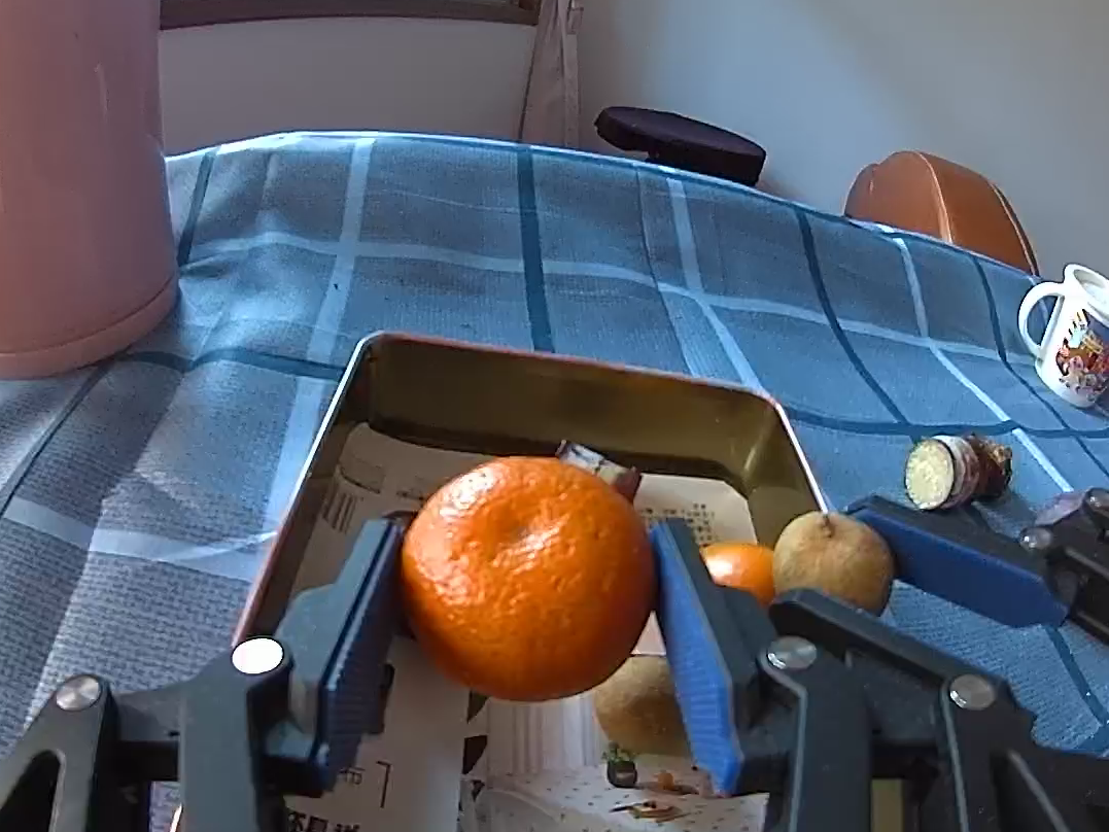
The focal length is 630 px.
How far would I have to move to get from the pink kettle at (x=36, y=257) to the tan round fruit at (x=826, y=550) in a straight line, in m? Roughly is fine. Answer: approximately 0.30 metres
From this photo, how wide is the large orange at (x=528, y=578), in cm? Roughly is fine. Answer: approximately 4 centimetres
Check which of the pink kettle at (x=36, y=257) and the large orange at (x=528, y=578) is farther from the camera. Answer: the pink kettle
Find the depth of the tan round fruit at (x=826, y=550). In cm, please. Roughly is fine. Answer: approximately 11 centimetres
